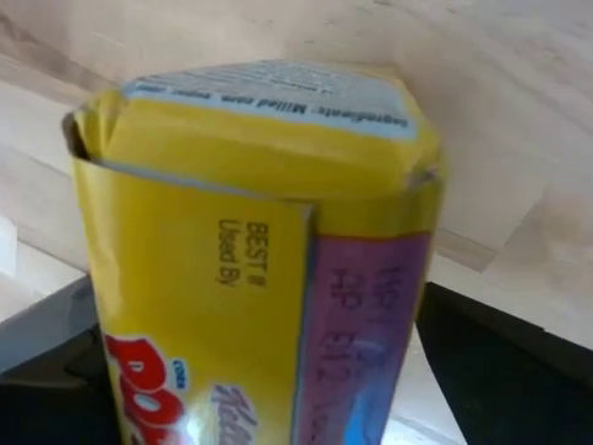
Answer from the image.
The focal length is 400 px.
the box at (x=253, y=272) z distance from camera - 5.1 cm
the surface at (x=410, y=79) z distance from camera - 14.4 cm
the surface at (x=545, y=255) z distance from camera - 15.8 cm
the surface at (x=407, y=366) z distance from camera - 19.3 cm
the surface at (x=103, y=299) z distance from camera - 5.6 cm
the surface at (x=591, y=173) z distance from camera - 14.4 cm
